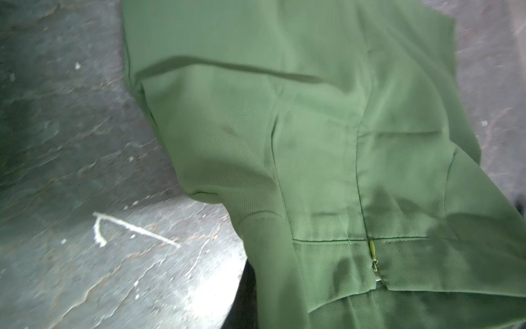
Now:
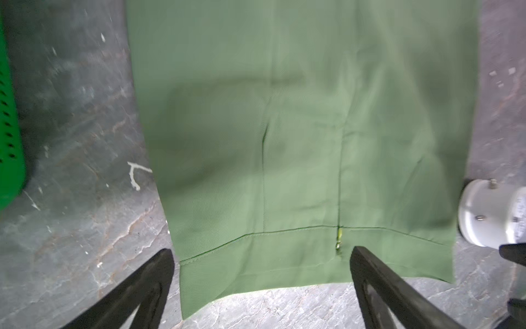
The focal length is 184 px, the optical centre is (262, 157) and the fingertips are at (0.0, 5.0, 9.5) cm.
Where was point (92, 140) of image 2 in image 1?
[49, 185]
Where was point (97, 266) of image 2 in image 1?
out of view
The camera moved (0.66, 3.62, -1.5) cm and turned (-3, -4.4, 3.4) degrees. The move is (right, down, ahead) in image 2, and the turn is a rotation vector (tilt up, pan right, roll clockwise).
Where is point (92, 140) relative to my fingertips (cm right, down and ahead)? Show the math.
Same point in image 1: (49, 185)
Lens distortion: small
Corrected for the turn = (49, 185) rotated by (3, 4.4, -3.4) degrees = (82, 184)
Parallax in y = 184 - 140 = 44 px
Pixels from centre = 184 - 157 = 27 px
Depth = (focal length * move down - pixels from centre * move ahead) / parallax = (184 * 3.62 - 27 * (-1.5)) / 44 = (666.08 - (-40.5)) / 44 = 706.58 / 44 = 16.1 cm
Right of the camera = (x - centre x) * depth / focal length = (92 - 262) * 16.1 / 184 = -14.9 cm
Down from the camera = (y - centre y) * depth / focal length = (140 - 157) * 16.1 / 184 = -1.5 cm
From the fingertips = (right, down, depth) - fingertips = (-14.9, -1.5, 16.1) - (0.0, 5.0, 9.5) = (-14.9, -6.5, 6.6) cm
Would closing now pinch that exact spot? no
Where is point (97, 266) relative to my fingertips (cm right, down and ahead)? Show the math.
Same point in image 1: out of view, so can't triangulate
Depth by eye ~ 16.3 cm
Right of the camera ~ -14.6 cm
Down from the camera ~ 9.1 cm
From the fingertips = (right, down, depth) - fingertips = (-14.6, 9.1, 16.3) - (0.0, 5.0, 9.5) = (-14.6, 4.1, 6.8) cm
Would closing now pinch that exact spot? no
